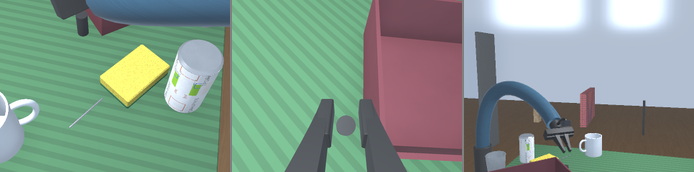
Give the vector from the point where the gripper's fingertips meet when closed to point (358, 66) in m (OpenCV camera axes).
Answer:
(0.022, -0.051, 0.140)

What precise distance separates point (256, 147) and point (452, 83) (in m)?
0.334

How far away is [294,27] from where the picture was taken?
0.827ft

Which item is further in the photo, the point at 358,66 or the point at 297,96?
the point at 358,66

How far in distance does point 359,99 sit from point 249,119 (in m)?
0.168

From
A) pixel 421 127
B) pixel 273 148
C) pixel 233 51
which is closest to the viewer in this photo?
pixel 273 148

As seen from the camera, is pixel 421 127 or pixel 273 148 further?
pixel 421 127

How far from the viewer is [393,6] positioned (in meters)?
0.197

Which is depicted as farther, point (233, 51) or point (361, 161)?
point (233, 51)

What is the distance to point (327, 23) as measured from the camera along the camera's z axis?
0.262 meters

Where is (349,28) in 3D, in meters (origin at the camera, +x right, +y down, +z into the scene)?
(0.005, -0.118, 0.261)

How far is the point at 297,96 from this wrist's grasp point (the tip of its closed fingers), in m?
0.137

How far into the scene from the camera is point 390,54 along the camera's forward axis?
0.792 feet

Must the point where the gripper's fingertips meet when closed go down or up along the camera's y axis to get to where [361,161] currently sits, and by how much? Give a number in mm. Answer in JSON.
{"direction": "down", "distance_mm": 92}

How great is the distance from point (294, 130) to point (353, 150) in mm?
91

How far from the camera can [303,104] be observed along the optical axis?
200mm

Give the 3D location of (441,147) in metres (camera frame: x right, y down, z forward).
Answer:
(0.141, 0.093, 0.189)

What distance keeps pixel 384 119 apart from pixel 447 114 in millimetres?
159

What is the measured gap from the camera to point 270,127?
0.184 m

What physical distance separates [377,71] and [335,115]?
10.0cm

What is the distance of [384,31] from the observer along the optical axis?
0.243m

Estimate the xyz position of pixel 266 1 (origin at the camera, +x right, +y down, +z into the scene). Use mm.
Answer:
(-172, -180, 271)

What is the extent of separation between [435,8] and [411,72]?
0.104 meters

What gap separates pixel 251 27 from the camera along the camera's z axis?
9.62 inches

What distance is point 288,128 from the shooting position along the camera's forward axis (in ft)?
0.609

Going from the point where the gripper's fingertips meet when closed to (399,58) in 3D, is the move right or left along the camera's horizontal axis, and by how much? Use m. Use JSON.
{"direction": "right", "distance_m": 0.100}

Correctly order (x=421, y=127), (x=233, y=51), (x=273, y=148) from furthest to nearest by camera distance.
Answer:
(x=233, y=51)
(x=421, y=127)
(x=273, y=148)
